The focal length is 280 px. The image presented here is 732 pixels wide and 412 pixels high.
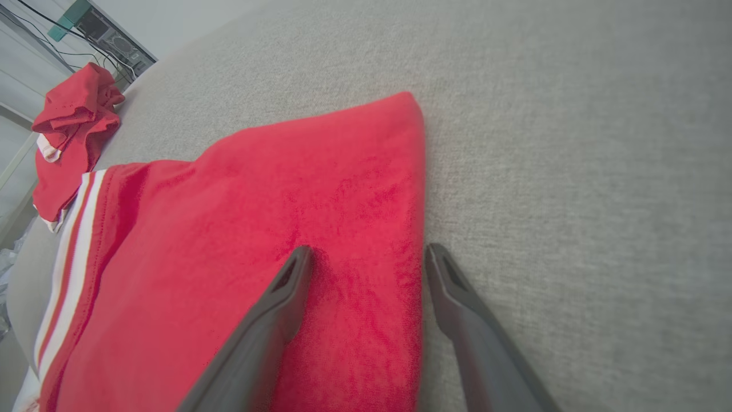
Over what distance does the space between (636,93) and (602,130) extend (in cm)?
1.5

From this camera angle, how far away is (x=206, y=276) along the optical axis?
0.377 ft

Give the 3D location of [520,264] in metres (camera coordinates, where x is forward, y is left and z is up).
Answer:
(0.078, -0.043, -0.017)

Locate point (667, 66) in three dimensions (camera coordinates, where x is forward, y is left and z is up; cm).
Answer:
(7.8, -8.9, 4.1)

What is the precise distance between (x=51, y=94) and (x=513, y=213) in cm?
52.4

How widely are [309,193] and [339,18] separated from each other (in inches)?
5.96

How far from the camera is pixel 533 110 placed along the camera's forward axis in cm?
9.4

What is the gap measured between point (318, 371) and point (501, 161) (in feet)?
0.283

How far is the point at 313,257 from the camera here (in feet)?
0.330

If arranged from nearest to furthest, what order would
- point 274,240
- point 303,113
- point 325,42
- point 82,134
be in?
1. point 274,240
2. point 303,113
3. point 325,42
4. point 82,134

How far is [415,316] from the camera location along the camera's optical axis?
0.263 ft

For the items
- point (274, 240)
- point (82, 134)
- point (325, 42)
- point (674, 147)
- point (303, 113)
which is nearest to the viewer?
point (674, 147)

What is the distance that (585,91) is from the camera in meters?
0.088

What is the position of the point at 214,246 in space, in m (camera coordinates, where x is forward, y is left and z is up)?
(0.120, 0.064, -0.018)

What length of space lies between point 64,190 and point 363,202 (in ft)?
1.312

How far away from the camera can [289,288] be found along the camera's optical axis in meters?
0.082

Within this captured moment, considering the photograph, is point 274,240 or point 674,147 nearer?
point 674,147

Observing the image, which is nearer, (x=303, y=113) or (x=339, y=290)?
(x=339, y=290)

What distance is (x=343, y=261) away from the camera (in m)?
0.096

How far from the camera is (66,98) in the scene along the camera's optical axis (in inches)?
12.71

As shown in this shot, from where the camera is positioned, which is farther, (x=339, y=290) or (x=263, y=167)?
(x=263, y=167)

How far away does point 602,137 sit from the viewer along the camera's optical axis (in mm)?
81
